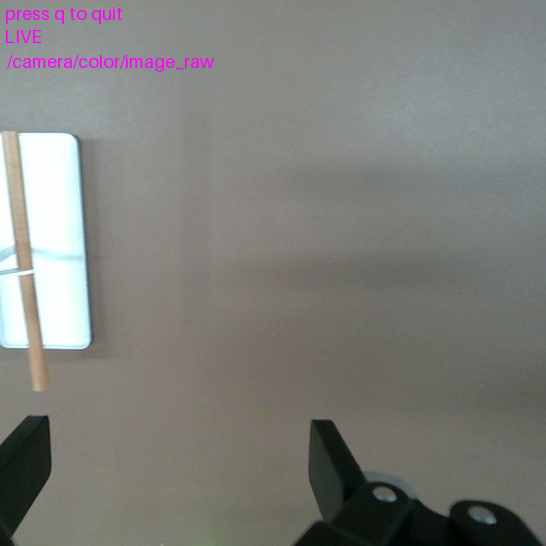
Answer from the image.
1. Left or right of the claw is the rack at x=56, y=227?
left
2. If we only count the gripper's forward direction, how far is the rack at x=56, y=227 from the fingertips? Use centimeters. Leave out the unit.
32.1
